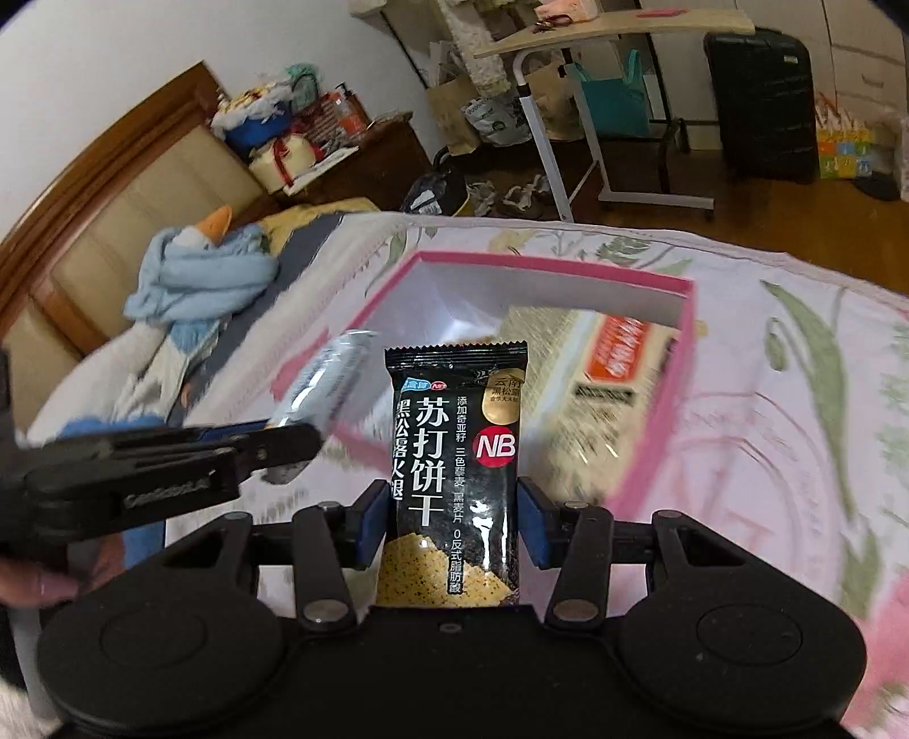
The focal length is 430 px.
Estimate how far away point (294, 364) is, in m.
0.640
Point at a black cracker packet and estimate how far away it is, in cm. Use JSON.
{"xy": [453, 552], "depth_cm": 13.2}
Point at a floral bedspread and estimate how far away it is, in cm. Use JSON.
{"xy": [787, 455], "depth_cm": 25.5}
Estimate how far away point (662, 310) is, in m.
0.307
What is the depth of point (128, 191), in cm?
83.0
